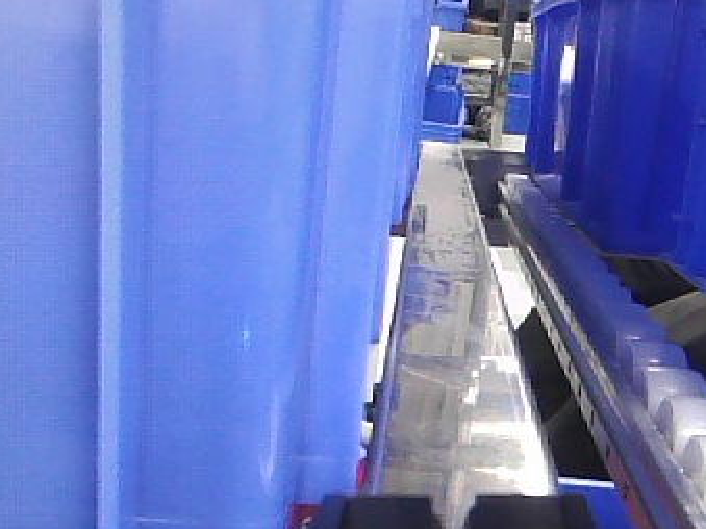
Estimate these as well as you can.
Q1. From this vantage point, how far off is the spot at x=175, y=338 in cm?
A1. 18.6 centimeters

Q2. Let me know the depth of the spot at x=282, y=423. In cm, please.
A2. 20.0 centimeters

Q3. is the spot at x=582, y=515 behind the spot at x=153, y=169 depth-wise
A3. Nope

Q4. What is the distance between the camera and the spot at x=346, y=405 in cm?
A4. 25.9 centimeters

